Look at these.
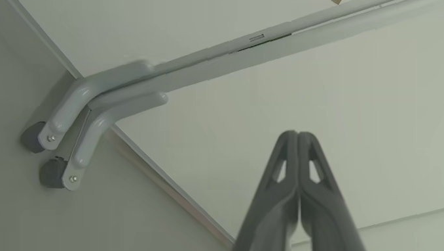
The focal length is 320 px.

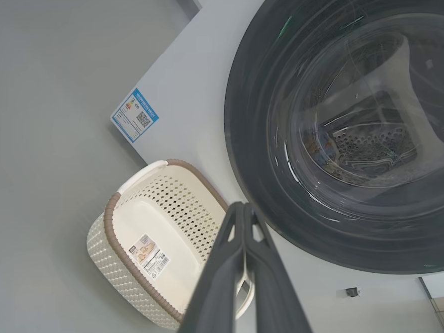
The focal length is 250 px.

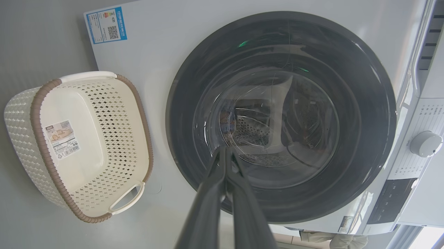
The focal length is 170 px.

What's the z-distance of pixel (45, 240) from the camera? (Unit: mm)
Maybe 335 millimeters.

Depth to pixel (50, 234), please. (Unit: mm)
About 346 millimeters from the camera.

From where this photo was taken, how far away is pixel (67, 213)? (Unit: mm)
Somewhere near 384 millimeters.

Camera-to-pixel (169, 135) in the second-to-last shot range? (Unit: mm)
Roughly 442 millimeters from the viewpoint.

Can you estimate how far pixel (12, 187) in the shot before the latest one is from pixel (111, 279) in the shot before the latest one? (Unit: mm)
I get 214 millimeters.

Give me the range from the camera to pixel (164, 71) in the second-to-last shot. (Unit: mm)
Somewhere near 372 millimeters.

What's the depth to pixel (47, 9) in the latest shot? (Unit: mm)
Around 323 millimeters.

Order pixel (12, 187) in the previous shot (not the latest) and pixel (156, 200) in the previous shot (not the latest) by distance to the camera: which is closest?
Pixel (12, 187) in the previous shot (not the latest).

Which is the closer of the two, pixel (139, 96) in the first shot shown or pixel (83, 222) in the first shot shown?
Pixel (139, 96) in the first shot shown is closest.

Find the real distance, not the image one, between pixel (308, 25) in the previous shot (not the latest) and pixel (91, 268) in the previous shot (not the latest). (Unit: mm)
Looks like 487 millimeters.

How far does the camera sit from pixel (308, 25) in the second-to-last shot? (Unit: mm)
Close to 285 millimeters.

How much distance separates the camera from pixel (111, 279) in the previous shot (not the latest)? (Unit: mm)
Maybe 353 millimeters.

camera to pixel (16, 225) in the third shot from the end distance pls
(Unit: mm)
Approximately 644 millimeters.

